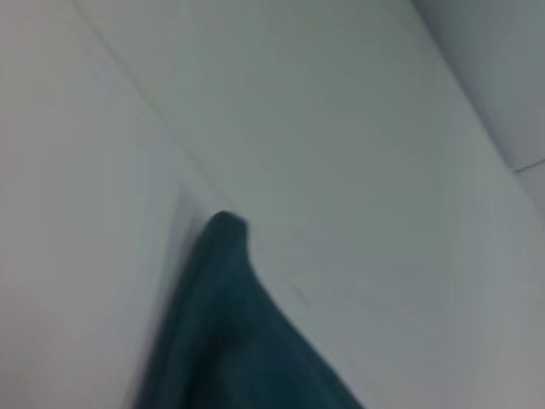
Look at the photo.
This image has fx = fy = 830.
Query: The spot at pixel <486, 294> or the spot at pixel <120, 11>, which one's closer? Use a full sentence.
Result: Comparing the spot at pixel <120, 11> with the spot at pixel <486, 294>, the nearer to the camera is the spot at pixel <120, 11>.
Query: Compute the depth of the spot at pixel <205, 342> in camera coordinates. Use a full sentence.
Result: From the lens, the spot at pixel <205, 342> is about 11.1 in away.
Query: Compare the depth of the spot at pixel <381, 353> and the spot at pixel <230, 372>; which is closer to the camera? Use a full sentence.
Result: Out of the spot at pixel <381, 353> and the spot at pixel <230, 372>, closest to the camera is the spot at pixel <230, 372>.
Query: The shirt at <238, 379> is how far from the spot at pixel <193, 371>? Use a full sentence.
Result: The spot at pixel <193, 371> and the shirt at <238, 379> sit about 0.8 in from each other.
Query: Tell me how far it is between the spot at pixel <413, 322> and the spot at pixel <230, 372>. Use a full sentence.
Result: The spot at pixel <413, 322> and the spot at pixel <230, 372> sit about 8.8 in from each other.
Query: Tell me which of the spot at pixel <413, 322> and the spot at pixel <193, 371> sits nearer to the lens. Use a full sentence.
Result: Between the spot at pixel <193, 371> and the spot at pixel <413, 322>, the nearer to the camera turns out to be the spot at pixel <193, 371>.
Query: Can you tell how far the shirt at <238, 379> is from the camera? Use a full sentence.
Result: The z-distance from the camera to the shirt at <238, 379> is 11.1 in.
